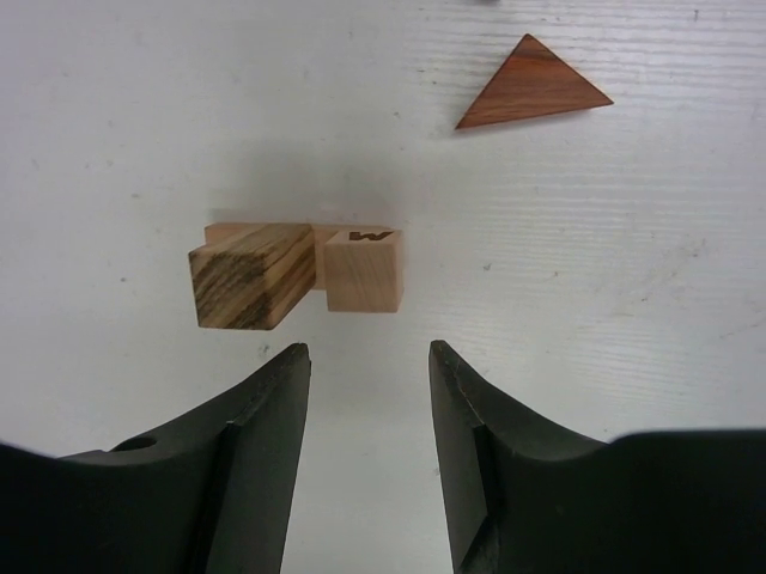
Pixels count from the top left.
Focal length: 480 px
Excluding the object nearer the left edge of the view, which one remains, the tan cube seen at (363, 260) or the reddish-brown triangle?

the reddish-brown triangle

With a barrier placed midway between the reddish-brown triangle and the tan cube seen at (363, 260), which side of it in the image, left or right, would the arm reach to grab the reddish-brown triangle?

right

